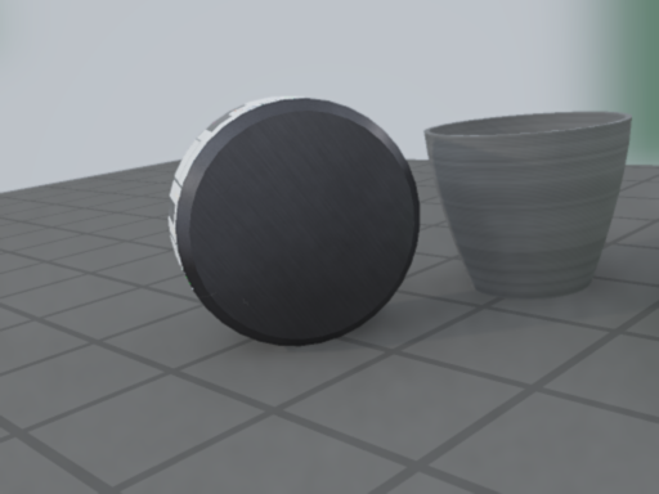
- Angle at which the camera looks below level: 13°
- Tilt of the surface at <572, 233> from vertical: 16°
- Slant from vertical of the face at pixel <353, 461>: 90°
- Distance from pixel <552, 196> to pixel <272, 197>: 0.10 meters
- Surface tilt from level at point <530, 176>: 80°
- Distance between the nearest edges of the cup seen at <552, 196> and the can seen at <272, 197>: 0.02 meters
